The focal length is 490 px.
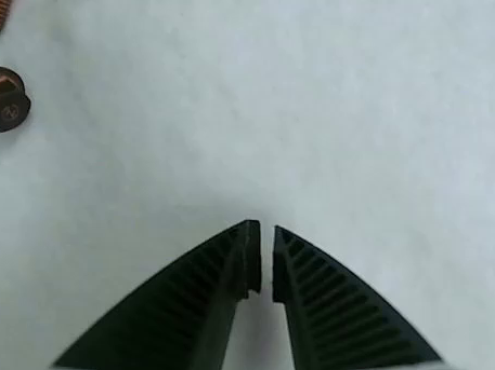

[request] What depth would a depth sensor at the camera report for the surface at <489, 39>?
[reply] About 12.7 cm
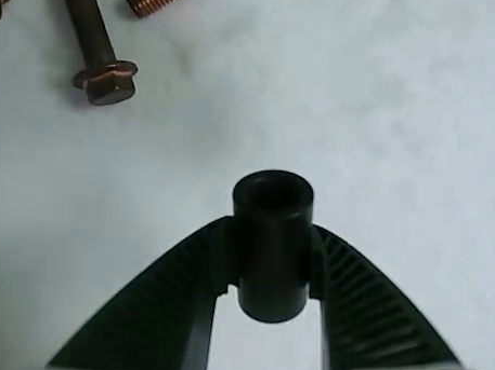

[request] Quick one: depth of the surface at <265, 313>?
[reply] About 13.1 cm
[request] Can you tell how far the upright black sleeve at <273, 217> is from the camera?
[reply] About 11.3 cm
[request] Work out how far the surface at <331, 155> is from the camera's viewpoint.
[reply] About 18.2 cm
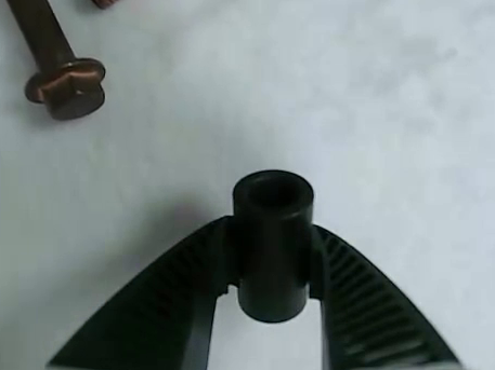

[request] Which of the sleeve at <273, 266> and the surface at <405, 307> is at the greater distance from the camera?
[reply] The sleeve at <273, 266>
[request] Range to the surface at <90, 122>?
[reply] About 14.3 cm
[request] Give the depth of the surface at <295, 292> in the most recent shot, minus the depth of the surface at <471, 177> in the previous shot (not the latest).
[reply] -6.1 cm
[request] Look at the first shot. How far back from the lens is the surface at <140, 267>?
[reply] About 14.5 cm
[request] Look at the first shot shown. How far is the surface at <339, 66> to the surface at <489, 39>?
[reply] About 4.1 cm
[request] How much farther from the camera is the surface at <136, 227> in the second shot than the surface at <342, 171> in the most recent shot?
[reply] 3.0 cm
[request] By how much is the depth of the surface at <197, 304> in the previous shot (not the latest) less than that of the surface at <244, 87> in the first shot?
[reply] 4.0 cm
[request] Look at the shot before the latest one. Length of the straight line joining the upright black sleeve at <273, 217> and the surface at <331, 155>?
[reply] About 7.6 cm
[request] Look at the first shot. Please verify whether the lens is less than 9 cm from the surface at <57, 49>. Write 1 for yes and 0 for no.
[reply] 0
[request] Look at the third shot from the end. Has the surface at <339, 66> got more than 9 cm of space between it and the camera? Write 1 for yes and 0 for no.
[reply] 1
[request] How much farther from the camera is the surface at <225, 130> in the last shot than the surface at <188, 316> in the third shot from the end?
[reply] 4.8 cm
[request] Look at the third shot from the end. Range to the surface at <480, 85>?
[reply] About 12.7 cm
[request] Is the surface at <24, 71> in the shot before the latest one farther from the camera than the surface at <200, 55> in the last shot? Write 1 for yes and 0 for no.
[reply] 1
